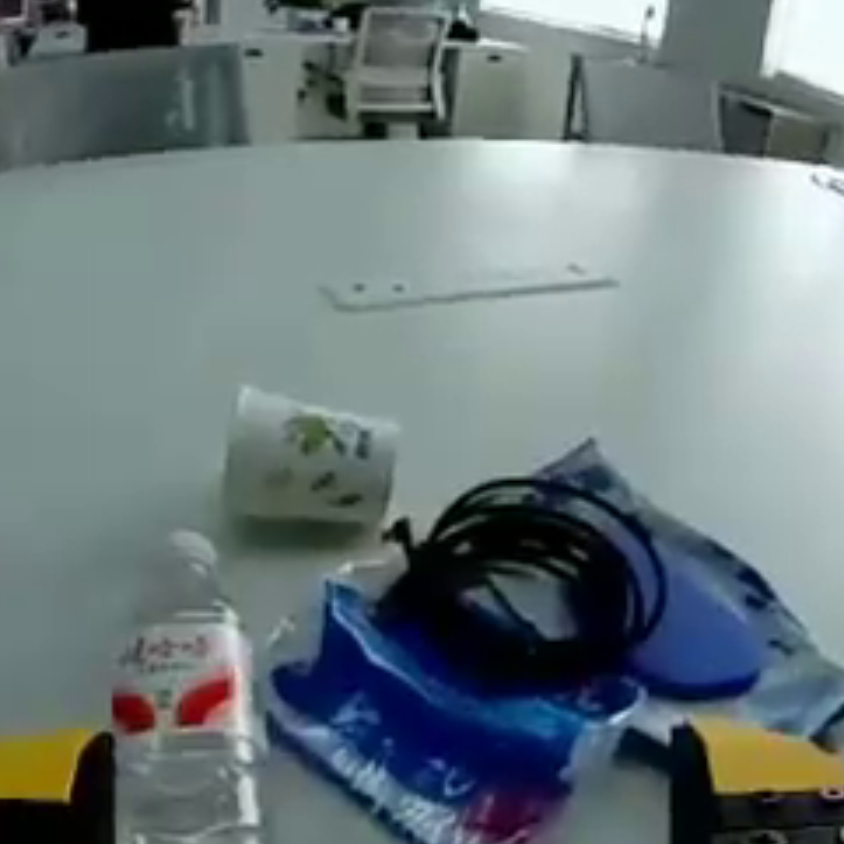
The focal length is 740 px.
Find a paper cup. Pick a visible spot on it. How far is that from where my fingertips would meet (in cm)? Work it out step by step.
Where the fingertips would meet: pixel (381, 700), depth ~ 12.4 cm
Paper cup: pixel (295, 457), depth ~ 35.0 cm
Ahead = object depth - fingertip depth = 35.0 - 12.4 = 22.6 cm
Right of the fingertips ~ -4.5 cm
Down from the fingertips ~ -3.0 cm
Straight-line distance = sqrt(ahead**2 + right**2 + down**2) = sqrt(22.6**2 + (-4.5)**2 + (-3.0)**2) = 23.2 cm
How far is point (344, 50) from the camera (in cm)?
324.8
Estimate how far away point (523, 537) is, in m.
0.361
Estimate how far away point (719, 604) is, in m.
0.337
